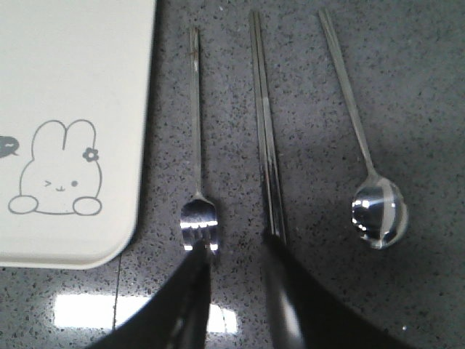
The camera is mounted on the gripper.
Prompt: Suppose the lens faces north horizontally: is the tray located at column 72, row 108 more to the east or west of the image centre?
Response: West

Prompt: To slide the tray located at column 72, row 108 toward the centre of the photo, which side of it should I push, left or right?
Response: Left

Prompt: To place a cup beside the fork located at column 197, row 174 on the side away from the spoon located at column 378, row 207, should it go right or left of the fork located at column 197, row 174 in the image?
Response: Left

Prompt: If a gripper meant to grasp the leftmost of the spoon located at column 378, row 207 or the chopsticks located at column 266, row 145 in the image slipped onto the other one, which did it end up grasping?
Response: The spoon

